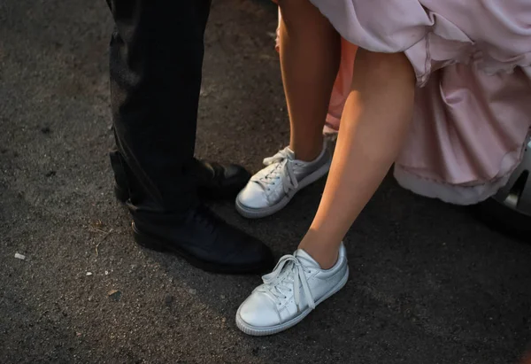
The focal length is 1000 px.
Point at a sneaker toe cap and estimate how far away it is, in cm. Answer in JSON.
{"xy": [259, 311], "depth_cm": 177.2}
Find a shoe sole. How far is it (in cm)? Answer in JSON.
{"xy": [194, 259], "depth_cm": 187.6}
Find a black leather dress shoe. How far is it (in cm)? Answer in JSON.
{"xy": [205, 243], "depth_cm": 186.3}
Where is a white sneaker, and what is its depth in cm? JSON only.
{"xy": [290, 293], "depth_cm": 178.6}
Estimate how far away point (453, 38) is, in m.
1.646
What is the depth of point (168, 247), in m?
1.895
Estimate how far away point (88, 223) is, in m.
1.967
